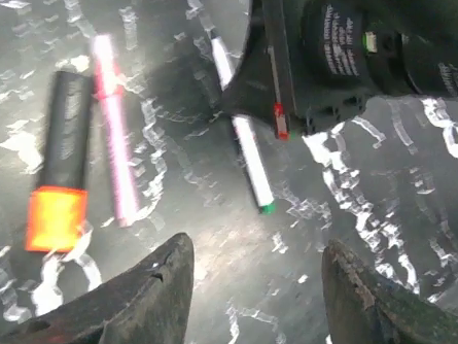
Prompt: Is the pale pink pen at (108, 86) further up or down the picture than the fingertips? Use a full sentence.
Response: The pale pink pen at (108, 86) is further up in the picture.

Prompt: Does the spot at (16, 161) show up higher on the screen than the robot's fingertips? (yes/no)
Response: Yes.

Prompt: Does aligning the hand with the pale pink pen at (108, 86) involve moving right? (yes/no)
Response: No.

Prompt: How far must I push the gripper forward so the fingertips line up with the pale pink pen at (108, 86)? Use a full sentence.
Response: For the fingertips to be even with the pale pink pen at (108, 86), the arm must advance 14.2 cm.

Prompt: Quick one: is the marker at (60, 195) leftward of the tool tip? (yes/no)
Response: Yes.

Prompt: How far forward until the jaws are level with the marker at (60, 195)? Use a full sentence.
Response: In the pointing direction, the distance still to close between the jaws and the marker at (60, 195) is 7.7 cm.

